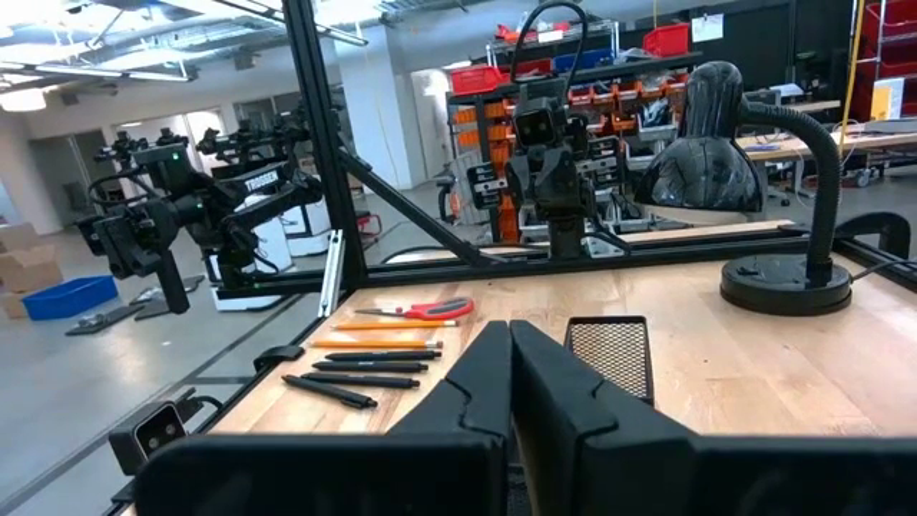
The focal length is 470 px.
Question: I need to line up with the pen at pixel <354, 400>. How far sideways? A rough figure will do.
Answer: My estimate is 11 cm left.

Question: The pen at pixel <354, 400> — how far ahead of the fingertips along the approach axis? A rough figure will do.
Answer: About 28 cm.

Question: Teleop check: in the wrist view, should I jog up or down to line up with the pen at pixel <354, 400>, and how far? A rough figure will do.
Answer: Move 23 cm down.

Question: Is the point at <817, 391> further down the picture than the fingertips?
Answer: Yes.

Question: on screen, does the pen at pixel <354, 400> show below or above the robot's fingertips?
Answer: The pen at pixel <354, 400> appears below the robot's fingertips in the picture.

